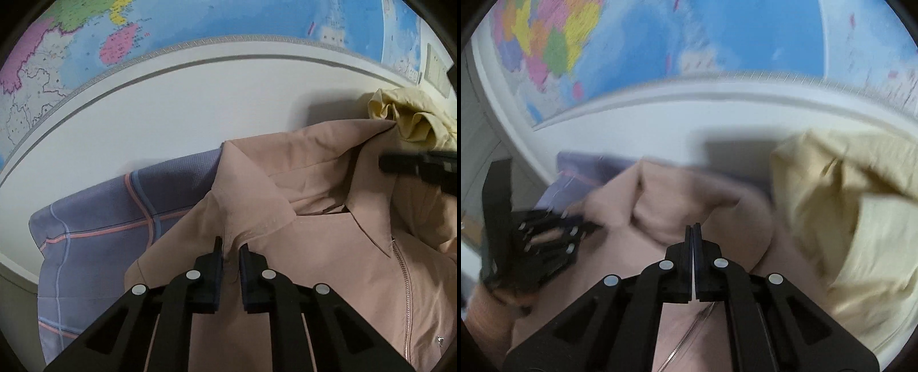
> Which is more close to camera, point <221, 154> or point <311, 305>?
point <311, 305>
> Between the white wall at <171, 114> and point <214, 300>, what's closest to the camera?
point <214, 300>
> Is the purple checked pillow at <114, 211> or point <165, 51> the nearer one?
point <165, 51>
